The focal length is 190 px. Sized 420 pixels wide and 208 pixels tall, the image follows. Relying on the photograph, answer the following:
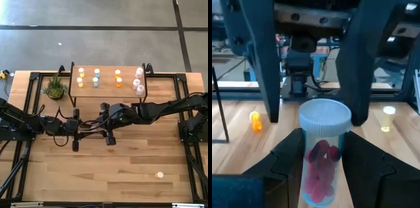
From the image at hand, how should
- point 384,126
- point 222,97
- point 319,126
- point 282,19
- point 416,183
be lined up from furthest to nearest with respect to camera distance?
point 222,97, point 384,126, point 282,19, point 319,126, point 416,183

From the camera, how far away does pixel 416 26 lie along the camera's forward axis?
13.0 centimetres

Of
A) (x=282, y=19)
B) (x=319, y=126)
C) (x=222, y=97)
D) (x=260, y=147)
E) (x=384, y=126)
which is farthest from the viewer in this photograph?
(x=222, y=97)

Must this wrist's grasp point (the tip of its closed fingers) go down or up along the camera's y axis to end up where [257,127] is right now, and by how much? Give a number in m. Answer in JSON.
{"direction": "down", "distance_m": 0.040}

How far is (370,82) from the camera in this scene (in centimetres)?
9.5

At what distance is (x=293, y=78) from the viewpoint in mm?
615

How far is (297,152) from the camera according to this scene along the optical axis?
7.5cm

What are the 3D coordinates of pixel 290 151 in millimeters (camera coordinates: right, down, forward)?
(-10, 19, 74)

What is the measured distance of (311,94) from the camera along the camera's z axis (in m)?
0.628

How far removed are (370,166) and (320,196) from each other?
0.050 meters

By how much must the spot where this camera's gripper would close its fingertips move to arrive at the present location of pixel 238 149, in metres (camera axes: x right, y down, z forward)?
(-0.177, 0.082, 0.298)

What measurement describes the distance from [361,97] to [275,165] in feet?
0.170

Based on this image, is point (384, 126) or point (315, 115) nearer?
point (315, 115)

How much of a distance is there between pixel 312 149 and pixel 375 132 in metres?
0.416

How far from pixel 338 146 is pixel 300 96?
532 millimetres

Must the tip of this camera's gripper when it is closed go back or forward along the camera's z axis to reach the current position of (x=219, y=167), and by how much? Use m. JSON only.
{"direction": "forward", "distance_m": 0.249}

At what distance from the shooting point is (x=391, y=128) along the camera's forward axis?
49.9 centimetres

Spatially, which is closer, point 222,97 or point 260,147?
point 260,147

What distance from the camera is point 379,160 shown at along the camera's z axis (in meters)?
0.070

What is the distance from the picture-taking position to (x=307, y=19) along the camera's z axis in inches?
4.59

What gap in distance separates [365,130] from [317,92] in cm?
22.7

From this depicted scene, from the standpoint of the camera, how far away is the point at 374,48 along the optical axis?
10.1 cm

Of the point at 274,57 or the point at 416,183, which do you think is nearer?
the point at 416,183

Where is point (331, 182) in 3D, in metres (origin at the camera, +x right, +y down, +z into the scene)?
(0.009, 0.044, 0.104)

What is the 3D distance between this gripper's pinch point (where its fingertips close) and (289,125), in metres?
0.405

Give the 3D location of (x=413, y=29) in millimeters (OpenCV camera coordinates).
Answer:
(68, -52, 132)

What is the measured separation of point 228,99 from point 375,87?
54.8 cm
